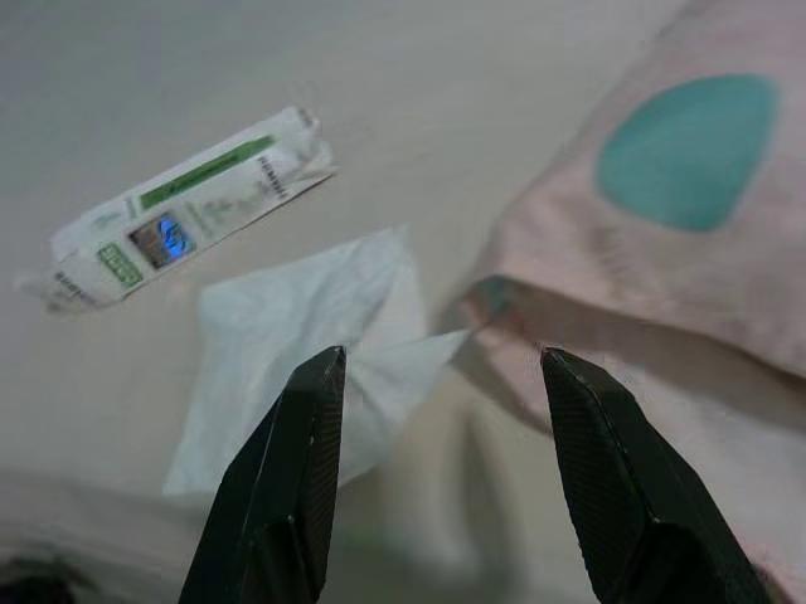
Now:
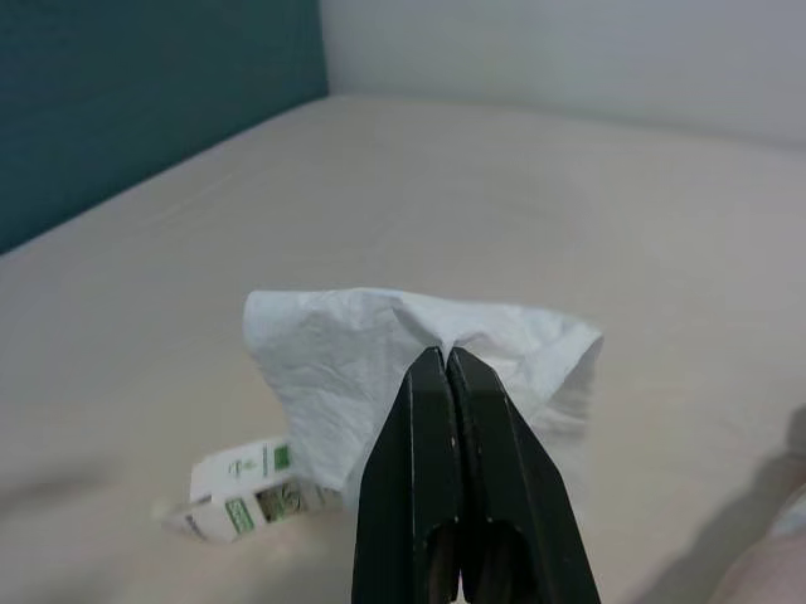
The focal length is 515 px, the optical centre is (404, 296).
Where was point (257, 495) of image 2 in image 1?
[131, 236]
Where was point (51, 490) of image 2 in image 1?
out of view
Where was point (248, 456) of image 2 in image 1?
[112, 209]
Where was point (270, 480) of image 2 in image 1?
[140, 218]
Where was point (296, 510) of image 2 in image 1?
[183, 250]
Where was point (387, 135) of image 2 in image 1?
out of view
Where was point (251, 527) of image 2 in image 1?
[138, 277]
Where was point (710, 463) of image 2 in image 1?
[582, 103]
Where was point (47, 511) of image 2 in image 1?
out of view
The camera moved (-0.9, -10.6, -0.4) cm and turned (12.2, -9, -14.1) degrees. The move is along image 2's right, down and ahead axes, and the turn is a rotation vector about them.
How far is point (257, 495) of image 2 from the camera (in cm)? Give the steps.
Match in image 1: (131, 236)
Lens distortion: small
With the camera's turn undone = (131, 236) rotated by (-12.2, 9, 14.1) degrees = (238, 295)
Parallax in y = 295 − 495 = -200 px
Pixels from centre = 295 − 296 = -1 px
Depth = (focal length × move down − pixels from centre × move ahead) / parallax = (515 × (-10.6) − (-1) × (-0.4)) / (-200) = (-5459 − 0.4) / (-200) = -5459.4 / (-200) = 27.3 cm
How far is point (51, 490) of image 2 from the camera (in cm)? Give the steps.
Match in image 1: out of view, so can't triangulate
Depth by eye ≈ 32.2 cm
